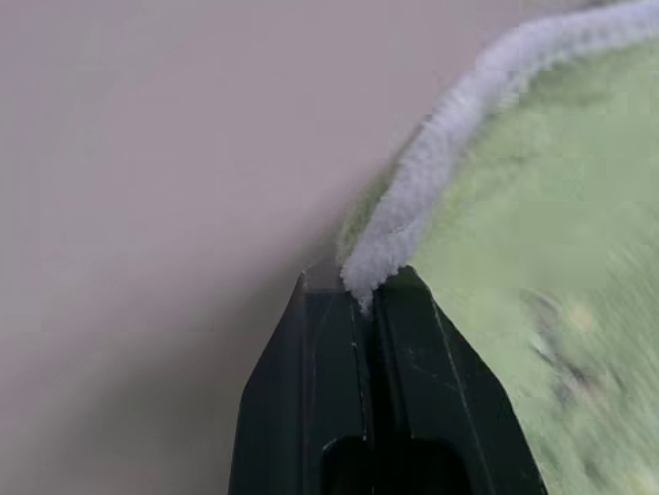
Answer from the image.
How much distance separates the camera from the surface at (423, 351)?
0.070 m
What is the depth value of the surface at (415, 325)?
0.073 m
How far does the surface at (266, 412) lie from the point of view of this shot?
0.063 m
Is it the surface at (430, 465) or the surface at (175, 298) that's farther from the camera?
the surface at (175, 298)
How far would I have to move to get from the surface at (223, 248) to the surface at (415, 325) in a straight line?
0.132 m
